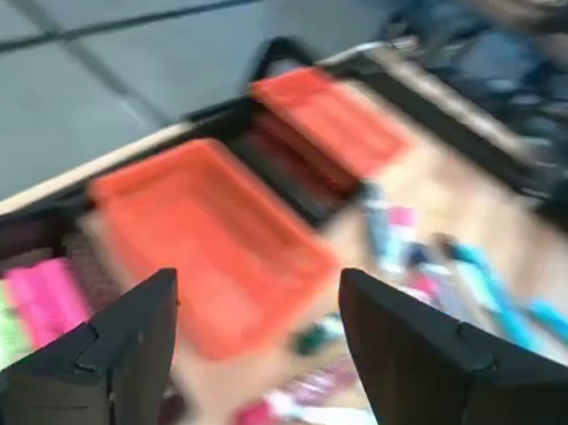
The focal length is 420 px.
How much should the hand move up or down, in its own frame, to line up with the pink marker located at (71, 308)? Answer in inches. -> 3.5 down
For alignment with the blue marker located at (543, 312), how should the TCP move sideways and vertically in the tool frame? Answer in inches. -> 12.2 right, then 7.0 down
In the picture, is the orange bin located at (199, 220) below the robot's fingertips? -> no
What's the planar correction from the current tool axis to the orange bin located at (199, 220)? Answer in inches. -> 1.3 left, then 2.8 down
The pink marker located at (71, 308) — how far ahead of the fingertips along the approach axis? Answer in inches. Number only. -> 5.2
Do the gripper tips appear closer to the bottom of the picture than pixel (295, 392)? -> no
